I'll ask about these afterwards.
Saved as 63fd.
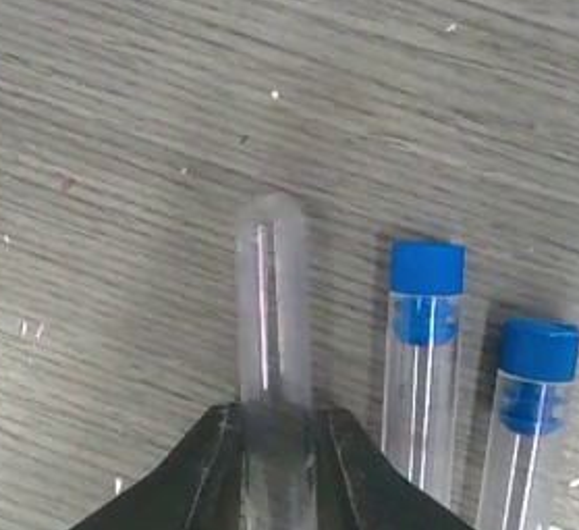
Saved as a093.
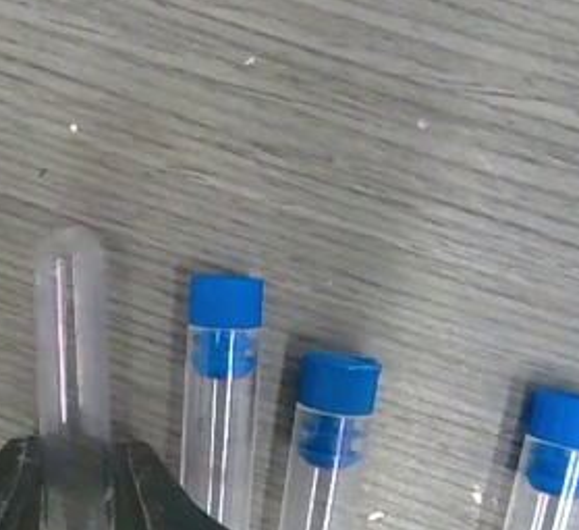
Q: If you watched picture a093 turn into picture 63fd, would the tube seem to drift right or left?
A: right
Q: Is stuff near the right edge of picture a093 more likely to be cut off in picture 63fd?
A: yes
